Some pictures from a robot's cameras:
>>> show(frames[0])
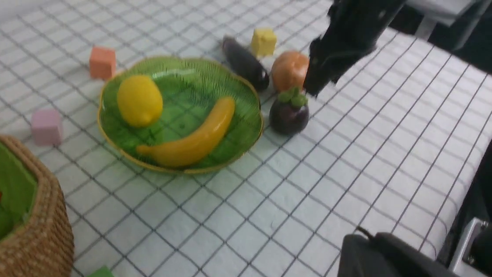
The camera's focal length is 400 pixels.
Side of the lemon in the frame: left.
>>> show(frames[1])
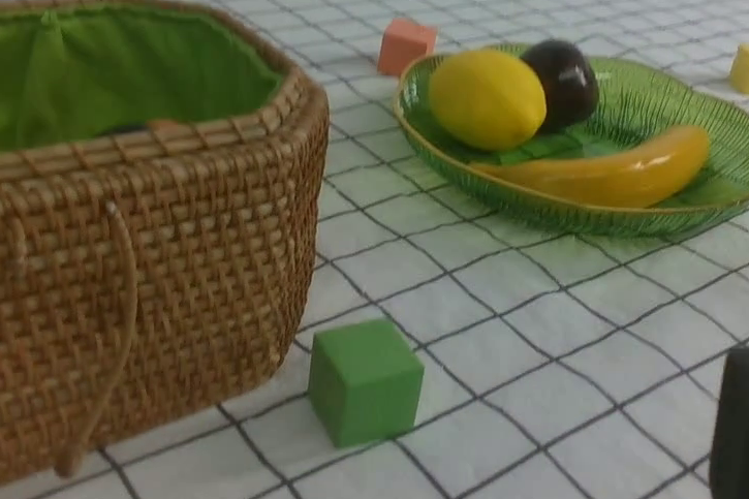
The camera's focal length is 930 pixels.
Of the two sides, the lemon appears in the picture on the right.
